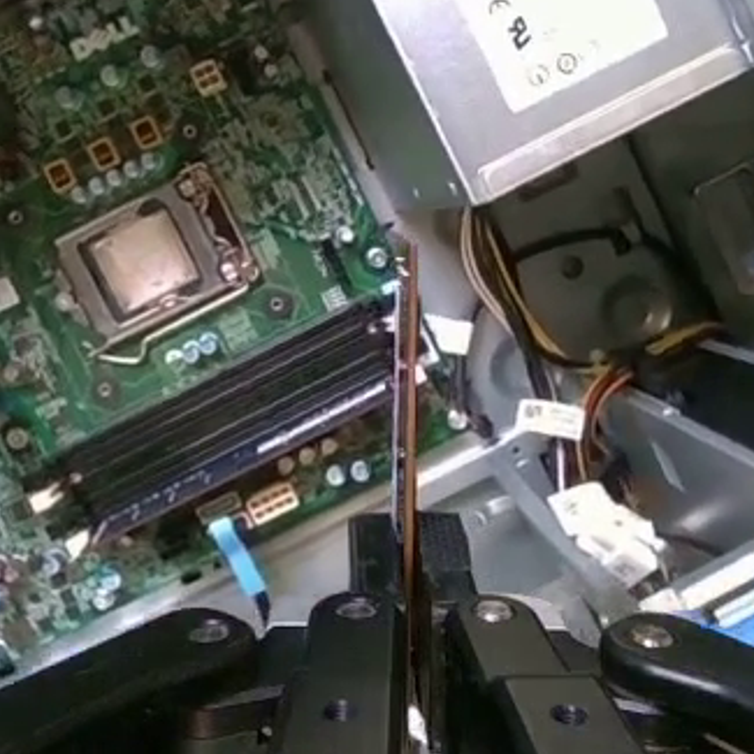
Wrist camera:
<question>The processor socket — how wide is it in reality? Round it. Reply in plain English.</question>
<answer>Around 7 centimetres, I'd say.</answer>
